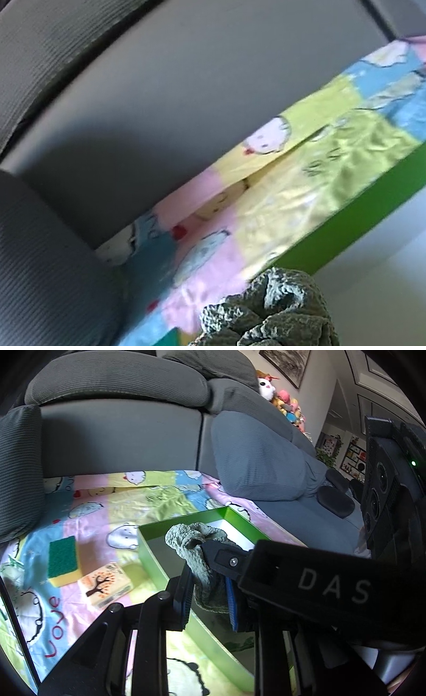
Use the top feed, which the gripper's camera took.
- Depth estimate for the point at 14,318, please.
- 431 mm
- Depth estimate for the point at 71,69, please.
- 567 mm
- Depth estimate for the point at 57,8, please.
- 514 mm
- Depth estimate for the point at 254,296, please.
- 137 mm
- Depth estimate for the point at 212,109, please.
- 579 mm
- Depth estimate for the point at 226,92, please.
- 572 mm
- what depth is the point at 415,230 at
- 259 mm
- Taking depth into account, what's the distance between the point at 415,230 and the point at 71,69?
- 537 mm
